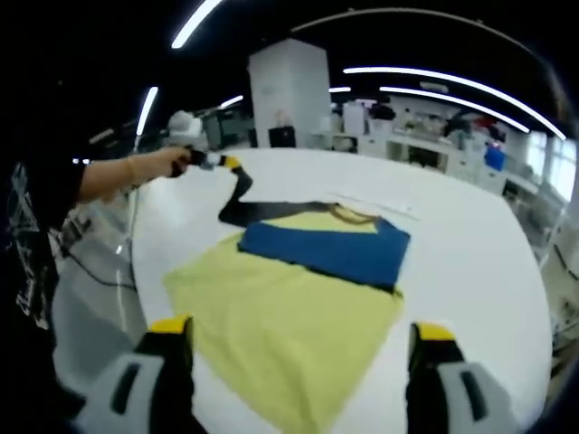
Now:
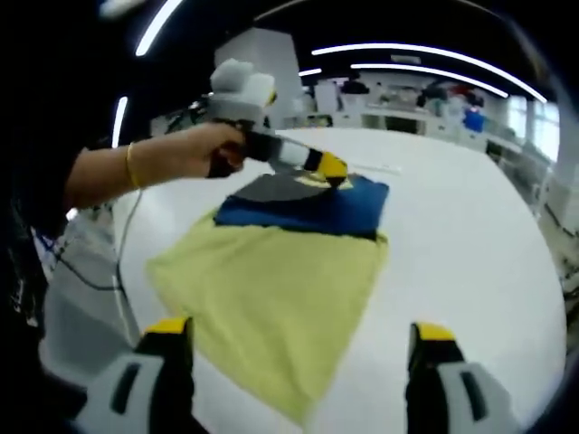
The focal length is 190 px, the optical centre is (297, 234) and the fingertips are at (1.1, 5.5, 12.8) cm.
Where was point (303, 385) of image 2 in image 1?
[312, 413]
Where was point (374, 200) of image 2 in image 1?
[396, 250]
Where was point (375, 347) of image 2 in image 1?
[381, 390]
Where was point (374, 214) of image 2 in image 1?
[394, 266]
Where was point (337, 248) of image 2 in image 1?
[357, 297]
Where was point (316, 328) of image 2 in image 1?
[330, 368]
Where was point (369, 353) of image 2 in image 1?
[377, 397]
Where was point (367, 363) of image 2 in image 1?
[375, 404]
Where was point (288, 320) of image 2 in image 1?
[305, 357]
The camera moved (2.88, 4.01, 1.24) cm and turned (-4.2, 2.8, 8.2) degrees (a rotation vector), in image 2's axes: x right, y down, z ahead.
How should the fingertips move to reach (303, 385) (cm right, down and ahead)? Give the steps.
Same point in image 1: (312, 413)
Lens distortion: too large to triangulate
Depth by eye ≈ 12.5 cm
Right of the camera ≈ 0.5 cm
Down from the camera ≈ 13.0 cm
Offset = (right, down, depth) - fingertips = (0.5, 13.0, 12.5) - (1.1, 5.5, 12.8) = (-0.6, 7.5, -0.3) cm
Between the fingers? no
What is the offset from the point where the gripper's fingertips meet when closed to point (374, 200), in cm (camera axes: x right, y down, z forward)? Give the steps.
Same point in image 1: (396, 250)
Lens distortion: too large to triangulate
Depth by eye ≈ 31.1 cm
Right of the camera ≈ 13.6 cm
Down from the camera ≈ -6.0 cm
Offset = (right, down, depth) - fingertips = (13.6, -6.0, 31.1) - (1.1, 5.5, 12.8) = (12.5, -11.5, 18.3) cm
Between the fingers? no
